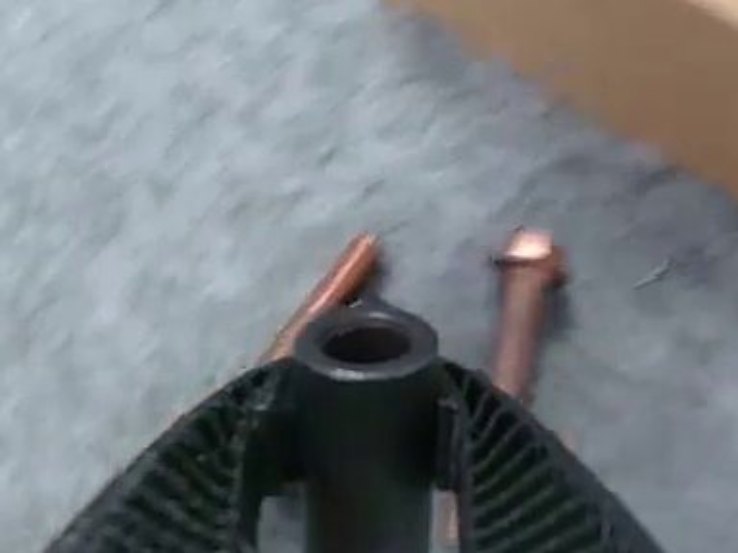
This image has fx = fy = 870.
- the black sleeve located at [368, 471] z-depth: 122 mm
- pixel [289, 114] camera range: 246 mm
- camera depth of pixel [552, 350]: 213 mm
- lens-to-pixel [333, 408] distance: 118 mm
